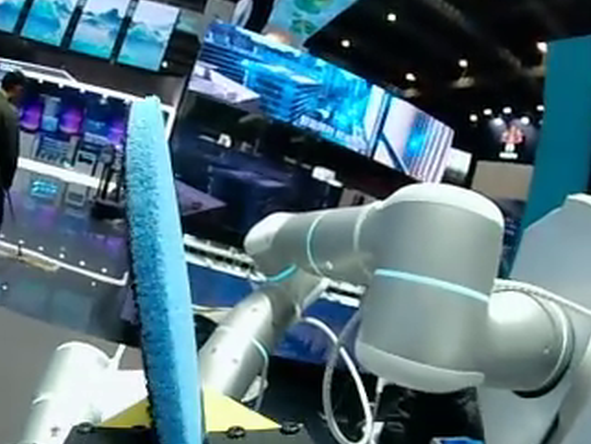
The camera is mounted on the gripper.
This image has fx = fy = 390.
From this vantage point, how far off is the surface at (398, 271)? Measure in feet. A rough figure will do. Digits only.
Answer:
1
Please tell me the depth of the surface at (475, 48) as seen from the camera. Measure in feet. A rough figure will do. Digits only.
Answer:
18
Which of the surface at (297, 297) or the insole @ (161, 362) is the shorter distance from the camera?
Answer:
insole @ (161, 362)
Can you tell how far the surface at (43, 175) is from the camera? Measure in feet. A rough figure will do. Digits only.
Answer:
16
